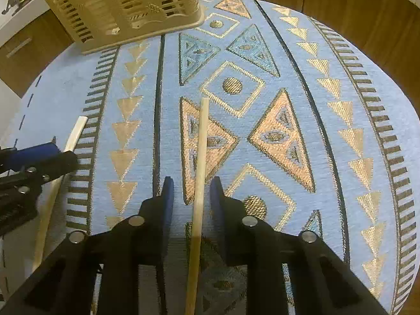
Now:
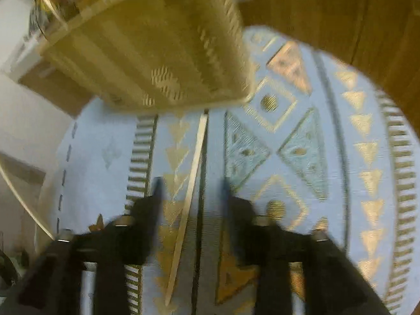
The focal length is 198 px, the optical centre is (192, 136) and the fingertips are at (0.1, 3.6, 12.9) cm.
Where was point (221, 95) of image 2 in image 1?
[176, 16]
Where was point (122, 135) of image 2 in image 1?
[85, 67]
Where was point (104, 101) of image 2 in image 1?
[73, 44]
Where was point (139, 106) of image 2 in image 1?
[105, 38]
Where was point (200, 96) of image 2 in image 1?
[158, 19]
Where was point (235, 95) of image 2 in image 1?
[188, 16]
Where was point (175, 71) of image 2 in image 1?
out of view
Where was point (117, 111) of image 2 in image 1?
[83, 52]
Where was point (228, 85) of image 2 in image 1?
[182, 6]
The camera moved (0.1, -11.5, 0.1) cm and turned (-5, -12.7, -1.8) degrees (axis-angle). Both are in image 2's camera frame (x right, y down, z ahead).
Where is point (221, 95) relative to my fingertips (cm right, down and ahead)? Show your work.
In image 1: (176, 16)
Lens distortion: too large to triangulate
Depth by eye ≈ 18.3 cm
Right of the camera ≈ 2.8 cm
Down from the camera ≈ -3.9 cm
Offset = (right, down, depth) - fingertips = (2.8, -3.9, 18.3) - (0.1, 3.6, 12.9) = (2.7, -7.5, 5.4) cm
Between the fingers? no
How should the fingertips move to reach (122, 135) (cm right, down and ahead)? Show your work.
In image 1: (85, 67)
Lens distortion: too large to triangulate
Depth by eye ≈ 23.9 cm
Right of the camera ≈ -8.9 cm
Down from the camera ≈ -0.2 cm
Offset = (right, down, depth) - fingertips = (-8.9, -0.2, 23.9) - (0.1, 3.6, 12.9) = (-9.0, -3.8, 11.0) cm
Between the fingers? no
